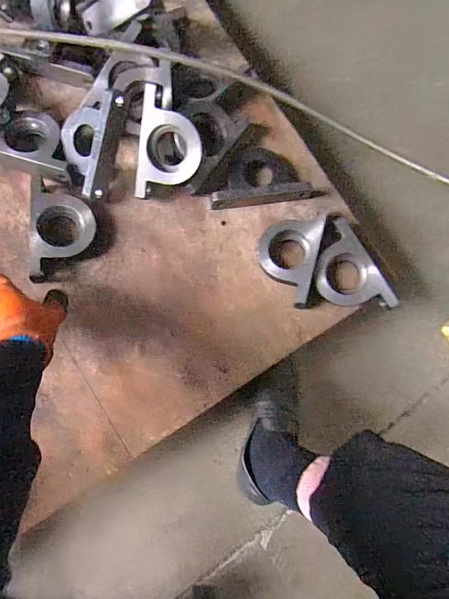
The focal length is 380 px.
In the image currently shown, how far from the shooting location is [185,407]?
0.55 meters

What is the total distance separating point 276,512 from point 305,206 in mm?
513

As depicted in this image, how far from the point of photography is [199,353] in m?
0.56

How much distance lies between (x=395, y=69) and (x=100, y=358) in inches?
31.99

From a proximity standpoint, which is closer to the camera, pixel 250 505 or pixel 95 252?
pixel 95 252

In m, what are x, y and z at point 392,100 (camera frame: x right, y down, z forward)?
(0.349, -0.412, 0.796)

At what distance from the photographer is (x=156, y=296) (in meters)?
0.57

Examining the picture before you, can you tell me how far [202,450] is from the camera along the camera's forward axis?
604mm

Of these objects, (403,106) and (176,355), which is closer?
(176,355)

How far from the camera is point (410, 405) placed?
27.23 inches

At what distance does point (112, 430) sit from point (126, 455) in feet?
0.13

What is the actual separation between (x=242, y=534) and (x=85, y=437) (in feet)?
1.03

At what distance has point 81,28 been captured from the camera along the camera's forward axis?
1.989ft

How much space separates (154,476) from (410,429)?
1.484 feet

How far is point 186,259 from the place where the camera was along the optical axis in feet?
1.91

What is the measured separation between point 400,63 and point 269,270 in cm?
58.2

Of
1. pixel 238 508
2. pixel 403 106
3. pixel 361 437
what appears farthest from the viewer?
pixel 403 106

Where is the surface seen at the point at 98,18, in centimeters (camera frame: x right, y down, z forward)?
(-19.4, -43.1, 58.8)

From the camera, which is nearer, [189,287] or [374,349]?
[189,287]

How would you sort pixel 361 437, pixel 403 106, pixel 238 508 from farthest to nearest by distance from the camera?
1. pixel 403 106
2. pixel 238 508
3. pixel 361 437

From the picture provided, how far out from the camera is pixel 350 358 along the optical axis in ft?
2.35

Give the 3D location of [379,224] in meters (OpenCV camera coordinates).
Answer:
(0.312, -0.151, 0.774)

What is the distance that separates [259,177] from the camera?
607 mm
